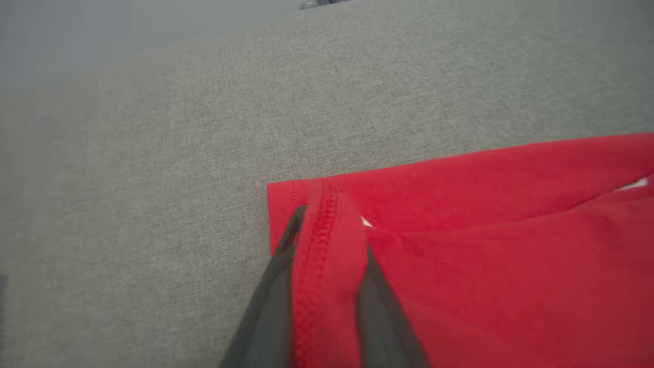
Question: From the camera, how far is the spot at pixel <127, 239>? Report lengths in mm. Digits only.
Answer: 132

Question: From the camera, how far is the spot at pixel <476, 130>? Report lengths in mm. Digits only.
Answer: 151

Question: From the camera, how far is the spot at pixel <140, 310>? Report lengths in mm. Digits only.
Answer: 116

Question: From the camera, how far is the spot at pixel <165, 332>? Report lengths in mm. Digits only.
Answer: 111

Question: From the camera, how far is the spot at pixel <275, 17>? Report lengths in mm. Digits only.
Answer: 248

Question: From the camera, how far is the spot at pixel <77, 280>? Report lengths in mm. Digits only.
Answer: 124

